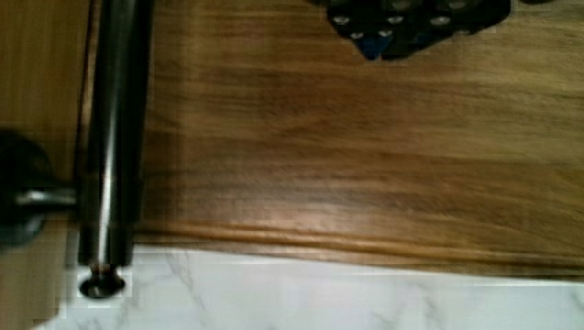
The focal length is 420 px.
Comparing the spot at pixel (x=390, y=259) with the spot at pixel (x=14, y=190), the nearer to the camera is the spot at pixel (x=14, y=190).
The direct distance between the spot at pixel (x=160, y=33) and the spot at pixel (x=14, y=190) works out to 127 mm.
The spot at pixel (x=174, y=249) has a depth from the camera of 255 mm.
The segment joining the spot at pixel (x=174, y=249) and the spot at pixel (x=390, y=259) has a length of 127 mm.
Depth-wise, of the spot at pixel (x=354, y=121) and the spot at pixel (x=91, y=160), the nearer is the spot at pixel (x=91, y=160).
